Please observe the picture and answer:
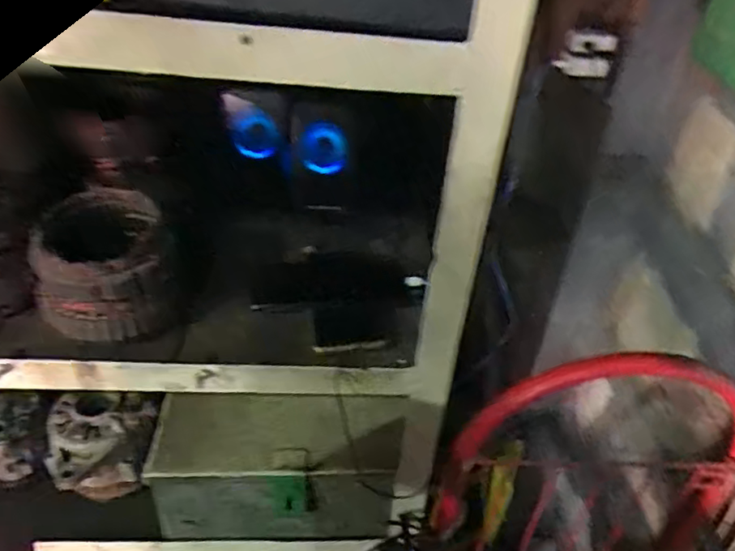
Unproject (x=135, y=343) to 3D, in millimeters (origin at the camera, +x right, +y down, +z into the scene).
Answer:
(-224, 66, 616)

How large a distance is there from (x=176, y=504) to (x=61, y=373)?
23.7 cm

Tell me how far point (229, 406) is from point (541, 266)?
19.90 inches

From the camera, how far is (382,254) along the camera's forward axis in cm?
75.7

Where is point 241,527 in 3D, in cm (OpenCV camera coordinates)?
(-15.3, 30.9, 77.0)

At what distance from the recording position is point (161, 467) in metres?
0.692

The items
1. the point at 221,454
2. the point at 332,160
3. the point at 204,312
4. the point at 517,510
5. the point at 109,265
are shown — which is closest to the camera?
the point at 109,265

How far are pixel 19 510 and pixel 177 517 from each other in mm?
188

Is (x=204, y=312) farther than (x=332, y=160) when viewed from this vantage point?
No

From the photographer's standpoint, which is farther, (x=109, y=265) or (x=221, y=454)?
(x=221, y=454)

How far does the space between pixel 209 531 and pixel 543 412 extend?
622 mm

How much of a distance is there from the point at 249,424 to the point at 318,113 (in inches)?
14.81

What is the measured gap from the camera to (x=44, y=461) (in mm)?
794

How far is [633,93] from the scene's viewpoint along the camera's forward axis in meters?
0.775

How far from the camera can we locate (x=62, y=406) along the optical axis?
30.66 inches

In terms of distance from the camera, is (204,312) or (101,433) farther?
(101,433)

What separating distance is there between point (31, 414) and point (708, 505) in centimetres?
80.1

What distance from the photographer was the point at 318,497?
73.3 centimetres

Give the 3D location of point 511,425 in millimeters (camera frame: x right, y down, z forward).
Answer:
(277, 288, 1161)

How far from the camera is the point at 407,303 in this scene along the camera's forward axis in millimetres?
679

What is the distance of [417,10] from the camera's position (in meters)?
0.486

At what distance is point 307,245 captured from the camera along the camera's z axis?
75.4cm

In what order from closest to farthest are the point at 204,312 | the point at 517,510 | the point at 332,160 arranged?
the point at 204,312 < the point at 332,160 < the point at 517,510
